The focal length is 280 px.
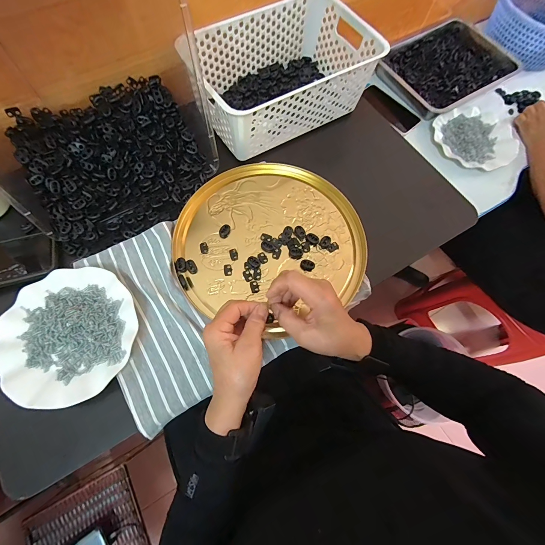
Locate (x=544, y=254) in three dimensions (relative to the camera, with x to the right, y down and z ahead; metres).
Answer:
(0.585, -0.036, 0.663)

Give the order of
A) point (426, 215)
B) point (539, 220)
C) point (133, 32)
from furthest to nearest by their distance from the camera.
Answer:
point (539, 220) > point (426, 215) > point (133, 32)

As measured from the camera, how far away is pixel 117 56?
0.424m

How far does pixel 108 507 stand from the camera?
63.8 cm

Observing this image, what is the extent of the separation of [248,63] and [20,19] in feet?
1.195

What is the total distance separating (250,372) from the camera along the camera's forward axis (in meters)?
0.296

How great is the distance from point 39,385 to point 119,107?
1.423ft

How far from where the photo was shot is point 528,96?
80.4 cm

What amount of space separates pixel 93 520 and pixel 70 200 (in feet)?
2.476

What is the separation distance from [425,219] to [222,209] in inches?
16.22

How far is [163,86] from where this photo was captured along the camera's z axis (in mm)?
463

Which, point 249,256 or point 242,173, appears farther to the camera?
point 242,173

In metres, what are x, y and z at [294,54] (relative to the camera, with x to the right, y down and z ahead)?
(0.040, -0.455, 0.609)

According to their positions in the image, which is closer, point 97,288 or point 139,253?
point 97,288

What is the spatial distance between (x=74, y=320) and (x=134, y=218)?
18.2 centimetres

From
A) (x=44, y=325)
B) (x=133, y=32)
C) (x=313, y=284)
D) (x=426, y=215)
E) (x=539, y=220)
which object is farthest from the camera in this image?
(x=539, y=220)

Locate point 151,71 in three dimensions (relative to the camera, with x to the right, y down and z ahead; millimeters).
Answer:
(-203, -330, 459)

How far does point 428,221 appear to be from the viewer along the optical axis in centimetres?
59.6

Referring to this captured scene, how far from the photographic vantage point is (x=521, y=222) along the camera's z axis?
0.679 m

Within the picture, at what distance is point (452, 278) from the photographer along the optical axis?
1266 millimetres

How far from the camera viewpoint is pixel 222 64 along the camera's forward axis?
535 mm

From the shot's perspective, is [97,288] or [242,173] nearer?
[97,288]

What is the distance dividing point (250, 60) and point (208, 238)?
0.385 metres
